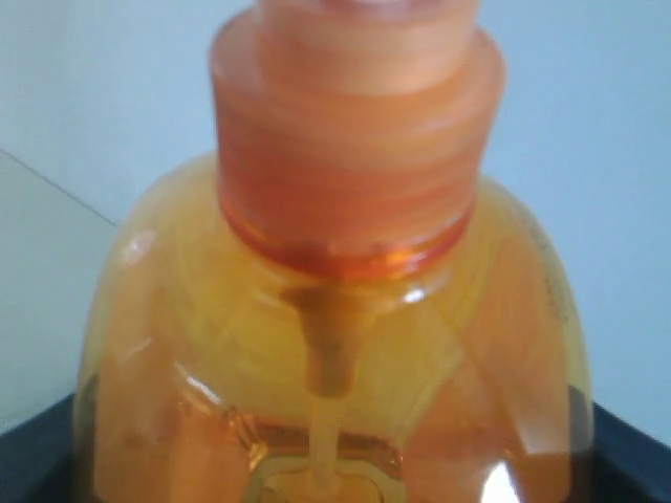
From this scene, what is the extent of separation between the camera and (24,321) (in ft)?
1.857

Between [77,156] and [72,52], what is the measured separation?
149mm

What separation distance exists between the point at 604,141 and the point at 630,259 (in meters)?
0.089

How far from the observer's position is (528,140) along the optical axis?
0.392 meters

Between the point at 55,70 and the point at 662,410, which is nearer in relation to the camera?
the point at 662,410

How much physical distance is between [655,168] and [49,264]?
65.3 centimetres

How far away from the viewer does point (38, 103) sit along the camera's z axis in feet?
2.491

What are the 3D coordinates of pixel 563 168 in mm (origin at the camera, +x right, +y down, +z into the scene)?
(170, -45, 385)

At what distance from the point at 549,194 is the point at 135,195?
52.7 cm

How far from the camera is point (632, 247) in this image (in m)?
0.377

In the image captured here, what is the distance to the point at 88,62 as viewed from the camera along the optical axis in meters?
0.660

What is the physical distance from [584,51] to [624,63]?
0.026 meters

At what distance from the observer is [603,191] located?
14.76 inches

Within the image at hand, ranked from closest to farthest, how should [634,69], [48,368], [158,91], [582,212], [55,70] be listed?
[634,69] → [582,212] → [48,368] → [158,91] → [55,70]

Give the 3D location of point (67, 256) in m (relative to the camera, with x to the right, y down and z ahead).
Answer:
(-0.345, 0.035, 0.675)

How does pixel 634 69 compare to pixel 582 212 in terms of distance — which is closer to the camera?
pixel 634 69

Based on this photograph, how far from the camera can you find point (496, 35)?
1.250 ft

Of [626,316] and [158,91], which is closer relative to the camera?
[626,316]

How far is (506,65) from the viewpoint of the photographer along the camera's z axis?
385 millimetres

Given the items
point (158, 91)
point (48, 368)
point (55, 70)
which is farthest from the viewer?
point (55, 70)

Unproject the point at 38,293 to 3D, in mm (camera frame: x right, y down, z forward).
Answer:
(-344, 75, 606)

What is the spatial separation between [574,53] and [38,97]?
0.715 m

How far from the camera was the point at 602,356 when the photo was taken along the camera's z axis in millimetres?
414
